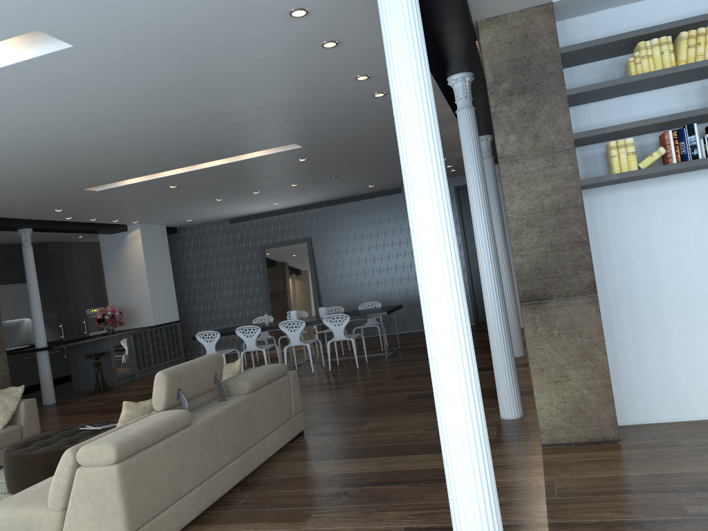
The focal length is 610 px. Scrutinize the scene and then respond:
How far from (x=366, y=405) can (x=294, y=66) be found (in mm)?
3497

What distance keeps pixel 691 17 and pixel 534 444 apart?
9.88 ft

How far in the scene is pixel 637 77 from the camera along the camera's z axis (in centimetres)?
401

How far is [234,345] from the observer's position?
45.3ft

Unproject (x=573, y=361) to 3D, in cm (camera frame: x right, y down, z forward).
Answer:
(149, 65, 416)

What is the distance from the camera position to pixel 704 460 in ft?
11.8

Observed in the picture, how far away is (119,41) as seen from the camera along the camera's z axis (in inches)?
147

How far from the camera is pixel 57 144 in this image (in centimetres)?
576

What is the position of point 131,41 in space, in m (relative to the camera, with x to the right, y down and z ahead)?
(-1.37, -1.38, 3.76)

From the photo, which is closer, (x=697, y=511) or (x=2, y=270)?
(x=697, y=511)

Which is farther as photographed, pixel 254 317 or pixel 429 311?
pixel 254 317

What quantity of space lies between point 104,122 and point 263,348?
5.00m

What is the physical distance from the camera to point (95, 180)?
7.58 meters

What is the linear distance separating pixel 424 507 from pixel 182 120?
3.95 meters

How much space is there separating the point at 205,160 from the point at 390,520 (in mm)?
5238

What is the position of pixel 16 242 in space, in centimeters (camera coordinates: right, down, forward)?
(-677, -46, 1229)

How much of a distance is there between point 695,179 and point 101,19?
397 centimetres

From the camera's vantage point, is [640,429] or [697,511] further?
[640,429]

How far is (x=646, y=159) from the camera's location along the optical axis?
160 inches

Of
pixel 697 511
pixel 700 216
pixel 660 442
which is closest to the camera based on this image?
pixel 697 511

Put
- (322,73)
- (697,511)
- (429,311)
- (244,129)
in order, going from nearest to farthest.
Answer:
1. (429,311)
2. (697,511)
3. (322,73)
4. (244,129)

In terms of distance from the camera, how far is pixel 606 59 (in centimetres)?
443

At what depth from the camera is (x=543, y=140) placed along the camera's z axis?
4.17 m
